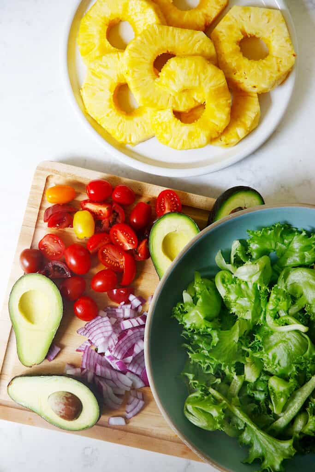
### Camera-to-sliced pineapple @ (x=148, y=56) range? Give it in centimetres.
71.8 centimeters

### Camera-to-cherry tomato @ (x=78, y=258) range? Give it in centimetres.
72.6 centimeters

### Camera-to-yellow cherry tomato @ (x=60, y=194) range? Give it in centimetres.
73.2 centimeters

